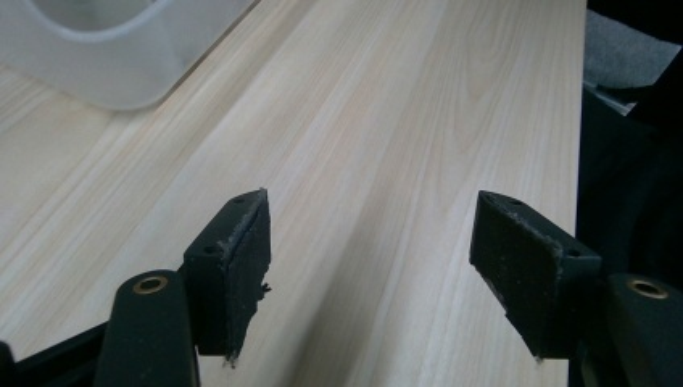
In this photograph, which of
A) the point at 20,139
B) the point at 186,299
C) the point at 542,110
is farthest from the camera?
the point at 542,110

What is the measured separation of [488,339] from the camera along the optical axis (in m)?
0.147

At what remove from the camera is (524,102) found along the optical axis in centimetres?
21.8

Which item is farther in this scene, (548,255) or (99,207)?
(99,207)

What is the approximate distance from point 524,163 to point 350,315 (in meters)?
0.130

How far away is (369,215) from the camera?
6.49 inches

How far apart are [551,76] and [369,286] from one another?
196mm

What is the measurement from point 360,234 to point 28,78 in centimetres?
17.5

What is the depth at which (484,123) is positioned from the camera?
0.670 feet

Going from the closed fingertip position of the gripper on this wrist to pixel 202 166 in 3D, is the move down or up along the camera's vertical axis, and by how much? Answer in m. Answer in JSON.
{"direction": "up", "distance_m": 0.020}

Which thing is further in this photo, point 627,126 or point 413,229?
point 627,126

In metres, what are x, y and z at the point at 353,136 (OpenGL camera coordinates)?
(0.006, 0.030, -0.184)

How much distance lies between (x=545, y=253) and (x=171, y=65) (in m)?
0.170

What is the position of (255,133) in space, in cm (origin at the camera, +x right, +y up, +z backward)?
(-4.3, 3.0, -17.5)

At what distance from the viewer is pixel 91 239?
139 millimetres

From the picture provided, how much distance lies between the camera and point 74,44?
118 mm

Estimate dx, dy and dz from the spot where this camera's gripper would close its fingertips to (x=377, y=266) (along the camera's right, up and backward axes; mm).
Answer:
(6, -25, -41)

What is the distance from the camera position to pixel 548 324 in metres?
0.068

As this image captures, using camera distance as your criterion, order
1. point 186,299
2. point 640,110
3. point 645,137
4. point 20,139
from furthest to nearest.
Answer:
point 640,110
point 645,137
point 20,139
point 186,299

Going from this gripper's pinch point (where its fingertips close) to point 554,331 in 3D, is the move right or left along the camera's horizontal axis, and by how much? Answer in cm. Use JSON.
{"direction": "right", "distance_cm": 3.2}

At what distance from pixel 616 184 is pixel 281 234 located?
0.276 m

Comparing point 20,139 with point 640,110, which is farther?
point 640,110

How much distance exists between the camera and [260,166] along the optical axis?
167mm

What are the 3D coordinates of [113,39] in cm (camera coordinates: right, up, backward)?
(-8.1, 5.5, -12.3)

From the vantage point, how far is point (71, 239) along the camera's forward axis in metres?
0.138

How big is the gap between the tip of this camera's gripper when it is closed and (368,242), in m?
0.047

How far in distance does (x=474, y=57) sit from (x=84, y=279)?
0.799 feet
